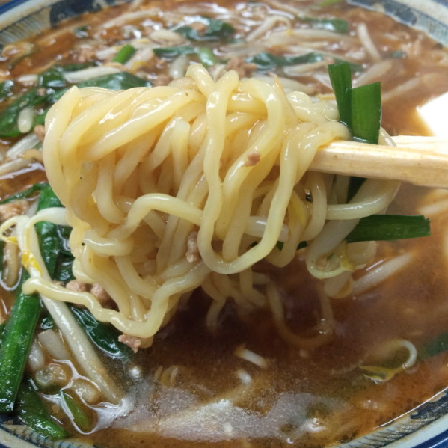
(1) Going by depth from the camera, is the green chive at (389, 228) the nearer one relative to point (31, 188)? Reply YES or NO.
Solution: YES
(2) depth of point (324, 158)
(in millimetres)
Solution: 142 mm
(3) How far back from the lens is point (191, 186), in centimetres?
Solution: 14.5 cm
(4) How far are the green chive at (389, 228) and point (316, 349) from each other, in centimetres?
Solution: 4.8 cm
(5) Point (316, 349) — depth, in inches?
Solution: 7.2 in
